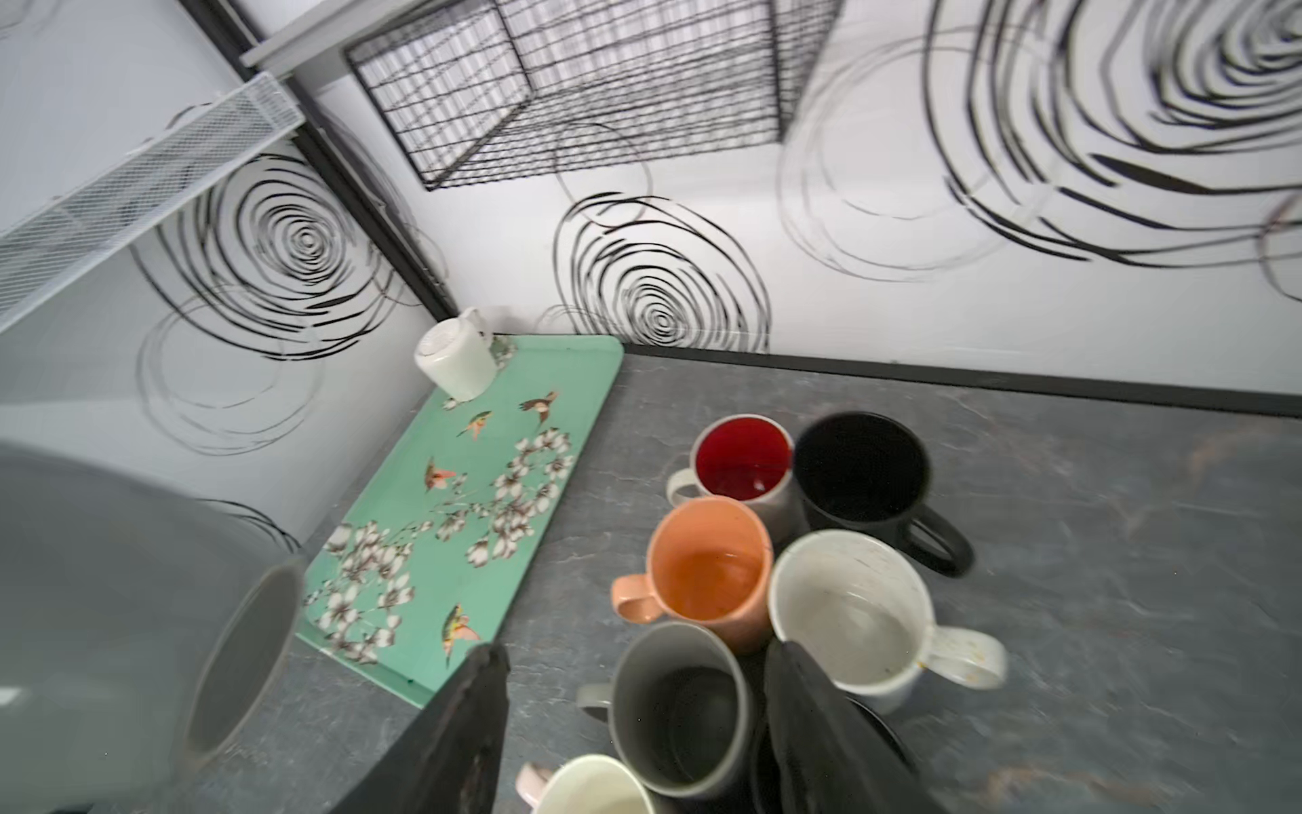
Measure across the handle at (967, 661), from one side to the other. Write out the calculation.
Actual span ≈ 2.9 cm
Edges: (960, 684), (978, 632)
Span in the image = √((978 - 960)² + (684 - 632)²) = 55 px
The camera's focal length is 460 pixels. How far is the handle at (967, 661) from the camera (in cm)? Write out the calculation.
Depth = focal length × actual span / span in the image = 460 × 2.9 / 55 = 24.3 cm
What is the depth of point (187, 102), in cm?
53.3
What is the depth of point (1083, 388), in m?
0.41
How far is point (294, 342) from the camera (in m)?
0.65
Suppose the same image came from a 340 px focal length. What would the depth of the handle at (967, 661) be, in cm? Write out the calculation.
Depth = focal length × actual span / span in the image = 340 × 2.9 / 55 = 17.9 cm
